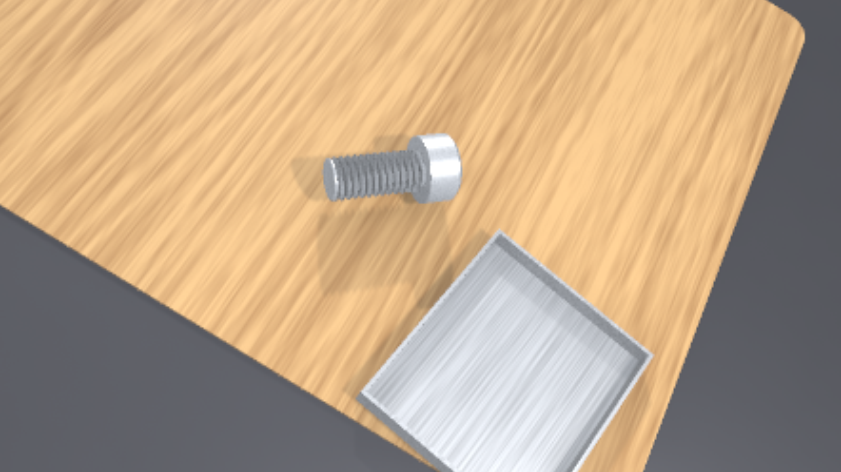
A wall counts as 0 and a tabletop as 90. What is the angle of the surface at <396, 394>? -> About 90°
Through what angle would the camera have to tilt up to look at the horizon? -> About 59°
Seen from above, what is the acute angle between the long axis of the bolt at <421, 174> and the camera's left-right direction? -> About 16°
